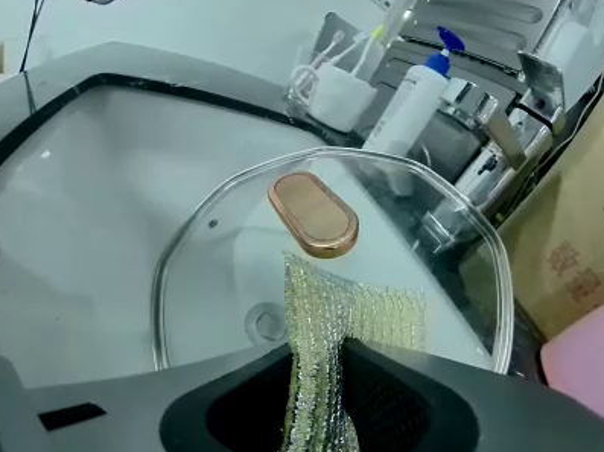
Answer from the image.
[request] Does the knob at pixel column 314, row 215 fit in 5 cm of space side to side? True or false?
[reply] True
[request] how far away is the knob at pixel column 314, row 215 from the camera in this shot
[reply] 13.2 cm
